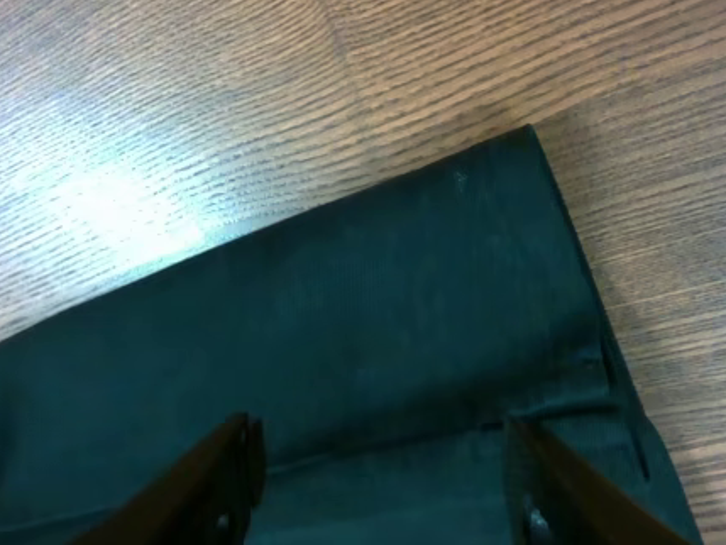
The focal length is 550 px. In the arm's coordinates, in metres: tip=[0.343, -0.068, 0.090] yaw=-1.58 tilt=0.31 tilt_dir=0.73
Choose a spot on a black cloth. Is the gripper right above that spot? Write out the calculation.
Black cloth: at (393, 322)
Going straight down, the gripper lands at: (442, 290)
Error right in the image: about -0.017 m
Error up in the image: about -0.013 m
Image right, in the arm's axes = (cos(yaw), sin(yaw)) = (cos(-1.58), sin(-1.58)) = (-0.009, -1.000)
Image up, in the arm's axes = (-sin(yaw), cos(yaw)) = (1.000, -0.009)
Move = error right * image right + error up * image up = -0.017 * (-0.009, -1.000) + (-0.013) * (1.000, -0.009) = (-0.013, 0.017) m
Target = tip + move = (0.343, -0.068) + (-0.013, 0.017) = (0.330, -0.051) m
Distance to move = sqrt((-0.013)^2 + 0.017^2) = 0.021 m
Lined up (within 0.02 m)? 0.021 >= 0.02, so no
